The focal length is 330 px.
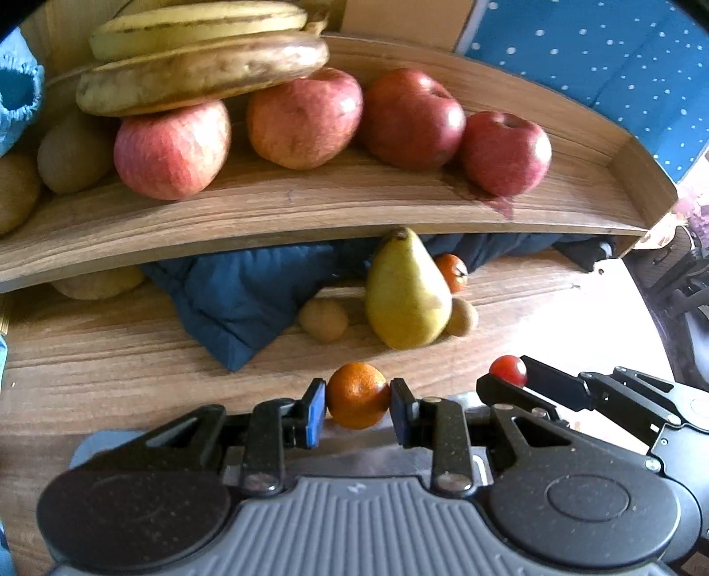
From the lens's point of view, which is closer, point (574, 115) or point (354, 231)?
point (354, 231)

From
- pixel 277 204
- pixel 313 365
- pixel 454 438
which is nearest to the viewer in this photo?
pixel 454 438

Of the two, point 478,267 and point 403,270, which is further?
point 478,267

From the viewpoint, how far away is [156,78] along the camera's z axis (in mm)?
90

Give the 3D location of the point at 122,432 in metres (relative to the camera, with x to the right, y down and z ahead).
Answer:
(-0.129, 0.072, 0.138)

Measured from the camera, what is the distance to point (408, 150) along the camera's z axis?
0.585 feet

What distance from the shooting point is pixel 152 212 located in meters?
0.148

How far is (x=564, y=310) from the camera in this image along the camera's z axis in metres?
0.266

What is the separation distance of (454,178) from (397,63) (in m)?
0.091

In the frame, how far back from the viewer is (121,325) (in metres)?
0.179

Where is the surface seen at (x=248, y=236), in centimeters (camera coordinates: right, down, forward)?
(-5.4, -3.4, 15.7)

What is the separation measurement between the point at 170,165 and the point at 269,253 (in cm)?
7.2

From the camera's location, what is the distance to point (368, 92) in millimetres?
167

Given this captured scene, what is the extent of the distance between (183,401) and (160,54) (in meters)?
0.182

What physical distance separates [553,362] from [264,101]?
0.279m

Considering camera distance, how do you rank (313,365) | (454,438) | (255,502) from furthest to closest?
(313,365)
(454,438)
(255,502)

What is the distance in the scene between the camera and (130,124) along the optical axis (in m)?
0.108

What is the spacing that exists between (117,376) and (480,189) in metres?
0.276

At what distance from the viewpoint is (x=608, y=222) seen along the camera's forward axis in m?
0.249

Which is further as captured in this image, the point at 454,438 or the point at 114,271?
the point at 114,271

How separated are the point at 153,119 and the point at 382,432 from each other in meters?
0.203

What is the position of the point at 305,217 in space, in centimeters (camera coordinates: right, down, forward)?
(-2.6, -4.5, 16.7)

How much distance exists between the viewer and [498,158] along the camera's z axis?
0.582 feet
